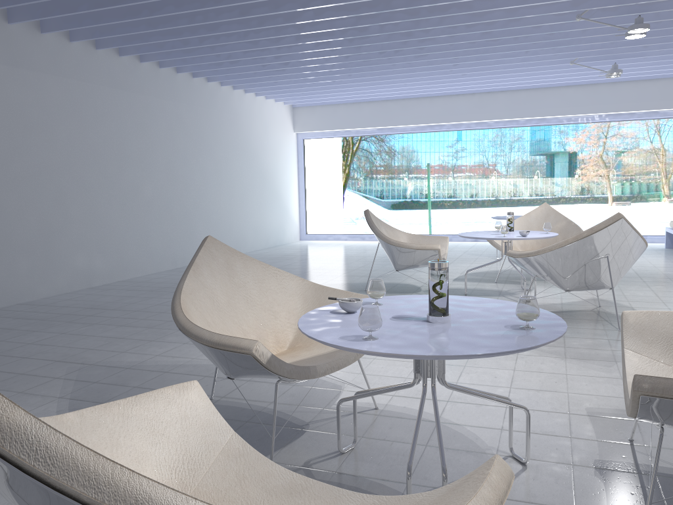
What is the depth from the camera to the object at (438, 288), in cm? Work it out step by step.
Opposite edges: (438, 260), (438, 322)
Actual size across the view ≈ 19.2 cm
Apparent size = 322 - 260 = 62 px
Focal length ≈ 580 px
Distance = focal length × actual size / apparent size = 580 × 19.2 / 62 = 179.6 cm
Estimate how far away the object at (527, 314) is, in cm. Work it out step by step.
Opposite edges: (527, 295), (527, 329)
Actual size across the view ≈ 9.9 cm
Apparent size = 329 - 295 = 34 px
Distance = focal length × actual size / apparent size = 580 × 9.9 / 34 = 168.9 cm
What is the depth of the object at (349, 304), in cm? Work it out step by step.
Opposite edges: (338, 302), (362, 302)
Actual size across the view ≈ 8.1 cm
Apparent size = 362 - 338 = 24 px
Distance = focal length × actual size / apparent size = 580 × 8.1 / 24 = 195.8 cm
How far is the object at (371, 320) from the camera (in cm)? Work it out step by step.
Opposite edges: (370, 304), (370, 340)
Actual size across the view ≈ 10.1 cm
Apparent size = 340 - 304 = 36 px
Distance = focal length × actual size / apparent size = 580 × 10.1 / 36 = 162.7 cm
